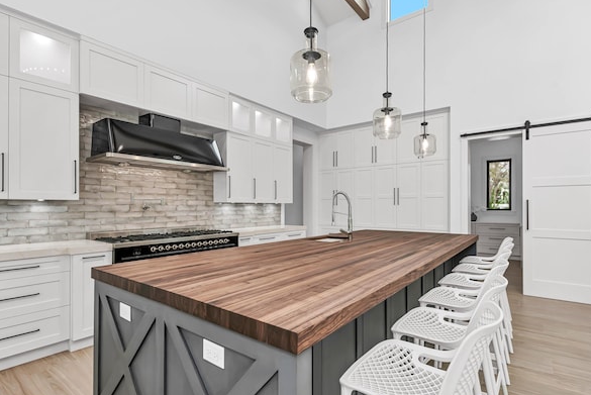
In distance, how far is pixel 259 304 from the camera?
100 centimetres

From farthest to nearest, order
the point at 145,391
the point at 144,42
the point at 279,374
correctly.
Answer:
the point at 144,42 > the point at 145,391 > the point at 279,374

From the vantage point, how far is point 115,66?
3189 mm

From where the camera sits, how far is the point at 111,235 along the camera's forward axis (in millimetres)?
3367

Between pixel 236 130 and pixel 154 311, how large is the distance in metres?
3.50

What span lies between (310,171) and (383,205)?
5.78ft

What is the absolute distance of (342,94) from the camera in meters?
6.17

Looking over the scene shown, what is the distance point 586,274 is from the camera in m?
3.86

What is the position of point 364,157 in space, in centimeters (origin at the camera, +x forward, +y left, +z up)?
(596, -130, 75)

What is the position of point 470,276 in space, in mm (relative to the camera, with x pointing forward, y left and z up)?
(2484, -1395, -630)

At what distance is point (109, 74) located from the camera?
3.14 meters

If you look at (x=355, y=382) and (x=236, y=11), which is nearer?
(x=355, y=382)

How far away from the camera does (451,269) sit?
345 cm

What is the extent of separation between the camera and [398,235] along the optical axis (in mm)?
3394

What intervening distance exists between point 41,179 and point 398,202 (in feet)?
15.8

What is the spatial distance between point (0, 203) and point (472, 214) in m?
7.81

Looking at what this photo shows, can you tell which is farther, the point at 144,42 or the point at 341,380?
the point at 144,42

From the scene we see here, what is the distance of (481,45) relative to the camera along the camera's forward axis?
468 centimetres

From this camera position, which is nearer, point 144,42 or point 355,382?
point 355,382

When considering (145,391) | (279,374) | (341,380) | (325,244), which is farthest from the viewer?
(325,244)

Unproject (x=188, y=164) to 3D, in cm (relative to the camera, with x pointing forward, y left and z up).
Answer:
(363, 120, 37)

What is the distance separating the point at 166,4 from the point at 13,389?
150 inches

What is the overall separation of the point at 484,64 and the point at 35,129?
5500mm
